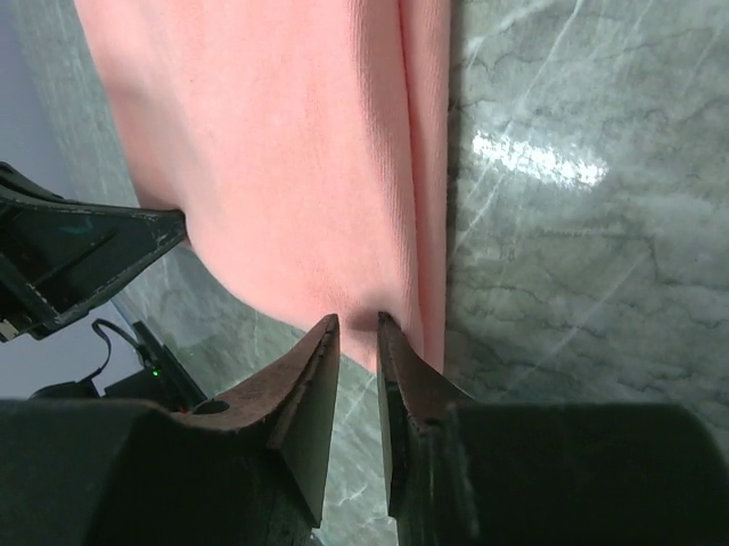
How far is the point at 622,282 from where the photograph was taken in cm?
8.9

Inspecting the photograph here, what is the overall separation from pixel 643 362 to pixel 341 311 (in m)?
0.09

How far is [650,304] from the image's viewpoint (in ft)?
0.28

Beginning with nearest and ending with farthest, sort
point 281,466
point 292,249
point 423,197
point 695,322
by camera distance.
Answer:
point 281,466, point 695,322, point 423,197, point 292,249

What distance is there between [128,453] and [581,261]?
8.8cm

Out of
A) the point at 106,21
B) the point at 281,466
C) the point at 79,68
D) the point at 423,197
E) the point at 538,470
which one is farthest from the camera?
the point at 79,68

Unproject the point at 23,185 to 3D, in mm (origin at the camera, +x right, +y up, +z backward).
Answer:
(-195, 47, -246)

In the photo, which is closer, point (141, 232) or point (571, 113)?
point (571, 113)

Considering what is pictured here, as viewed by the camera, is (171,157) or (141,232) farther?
(141,232)

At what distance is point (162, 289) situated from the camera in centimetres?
40.2

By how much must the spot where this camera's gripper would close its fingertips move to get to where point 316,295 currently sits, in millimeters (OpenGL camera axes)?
(-15, 10, -12)

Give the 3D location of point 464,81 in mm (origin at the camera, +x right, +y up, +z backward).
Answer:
(20, 42, -98)

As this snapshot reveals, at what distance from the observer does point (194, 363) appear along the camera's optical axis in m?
0.42

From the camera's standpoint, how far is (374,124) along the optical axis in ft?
0.35

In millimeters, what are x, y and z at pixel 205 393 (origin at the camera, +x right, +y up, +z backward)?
(-163, -119, -432)

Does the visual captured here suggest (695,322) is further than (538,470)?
Yes

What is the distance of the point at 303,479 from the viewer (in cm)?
7.6

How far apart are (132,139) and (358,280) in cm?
17.8

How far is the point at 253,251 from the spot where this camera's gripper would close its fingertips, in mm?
64

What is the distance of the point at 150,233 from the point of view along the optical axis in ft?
0.81

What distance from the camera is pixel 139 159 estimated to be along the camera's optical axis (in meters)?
0.25

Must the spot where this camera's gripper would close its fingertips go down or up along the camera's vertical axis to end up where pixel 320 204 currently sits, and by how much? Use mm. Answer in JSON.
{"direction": "up", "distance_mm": 39}

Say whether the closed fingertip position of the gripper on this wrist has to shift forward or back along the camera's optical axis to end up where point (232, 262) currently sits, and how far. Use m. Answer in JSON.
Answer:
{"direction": "forward", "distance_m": 0.058}

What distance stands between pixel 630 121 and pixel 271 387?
81mm

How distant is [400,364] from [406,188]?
4.2 cm

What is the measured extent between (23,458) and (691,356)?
0.329 feet

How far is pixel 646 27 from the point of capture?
71mm
